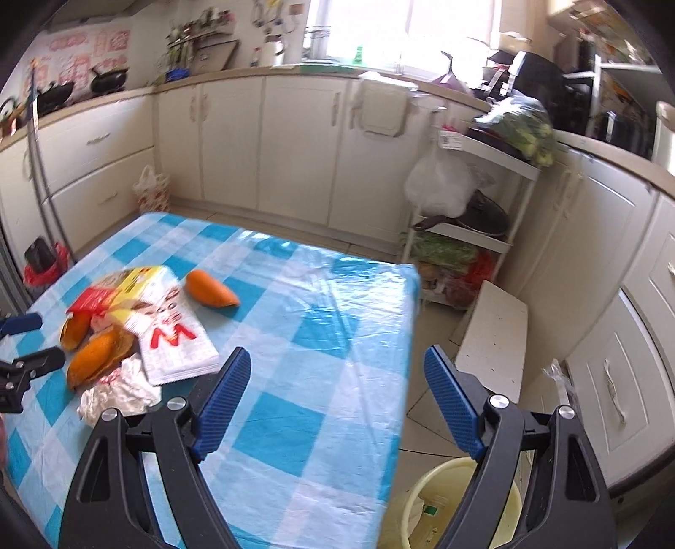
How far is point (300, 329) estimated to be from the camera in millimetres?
253

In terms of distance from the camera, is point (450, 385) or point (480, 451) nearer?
point (480, 451)

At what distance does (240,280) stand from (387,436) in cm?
23.1

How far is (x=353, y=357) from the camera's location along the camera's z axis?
0.764 ft

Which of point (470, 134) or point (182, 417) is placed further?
point (470, 134)

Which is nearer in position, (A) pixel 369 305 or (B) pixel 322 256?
(A) pixel 369 305

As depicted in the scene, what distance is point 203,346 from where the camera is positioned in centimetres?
21.0

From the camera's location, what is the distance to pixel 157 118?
981 millimetres

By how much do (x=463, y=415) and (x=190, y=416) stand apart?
3.53 inches

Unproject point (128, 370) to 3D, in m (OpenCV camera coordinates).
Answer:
(-0.167, 0.070, 0.148)

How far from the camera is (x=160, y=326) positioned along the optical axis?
213mm

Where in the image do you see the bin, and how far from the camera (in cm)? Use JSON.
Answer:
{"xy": [422, 498], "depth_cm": 38.5}

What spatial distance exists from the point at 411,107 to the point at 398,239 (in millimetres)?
553

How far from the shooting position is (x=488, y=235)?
73.2 cm

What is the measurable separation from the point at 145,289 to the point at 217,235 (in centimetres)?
15.9

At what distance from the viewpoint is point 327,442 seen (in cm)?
16.8

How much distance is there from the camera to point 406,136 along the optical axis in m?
0.828

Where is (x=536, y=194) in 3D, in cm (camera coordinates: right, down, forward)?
(68.5, -30.7, 66.1)
